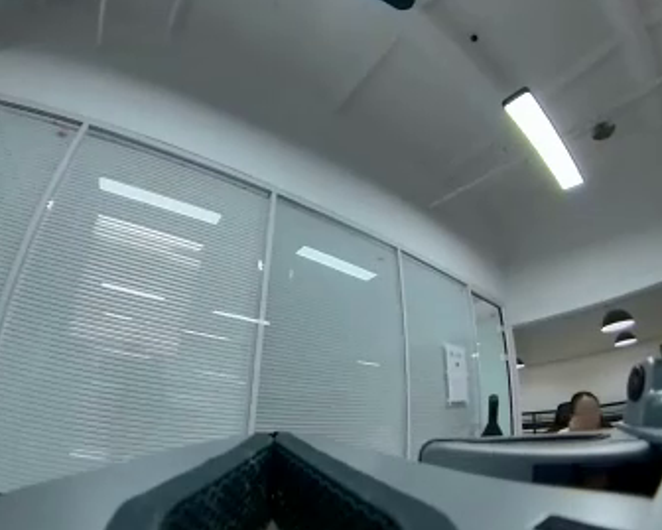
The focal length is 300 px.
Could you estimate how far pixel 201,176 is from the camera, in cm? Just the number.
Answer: 139.1
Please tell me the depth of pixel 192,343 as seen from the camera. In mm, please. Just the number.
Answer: 1084
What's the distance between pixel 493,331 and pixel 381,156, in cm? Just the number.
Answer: 206.6
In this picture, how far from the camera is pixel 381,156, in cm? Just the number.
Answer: 255.6
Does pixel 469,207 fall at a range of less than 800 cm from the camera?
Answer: yep
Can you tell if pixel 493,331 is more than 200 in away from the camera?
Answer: nope
